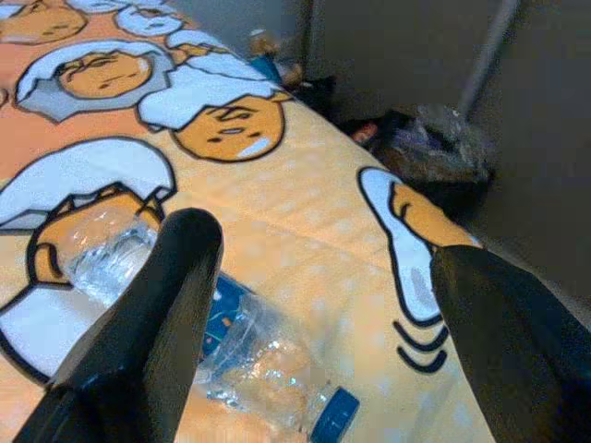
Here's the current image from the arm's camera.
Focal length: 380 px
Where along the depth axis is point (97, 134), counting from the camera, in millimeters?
371mm
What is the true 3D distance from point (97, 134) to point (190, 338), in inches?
14.1in
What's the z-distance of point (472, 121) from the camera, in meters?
0.993m
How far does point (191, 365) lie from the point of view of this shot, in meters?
0.082m
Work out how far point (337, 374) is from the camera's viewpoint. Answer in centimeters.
23.0cm
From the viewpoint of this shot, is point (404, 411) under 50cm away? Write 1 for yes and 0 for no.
1
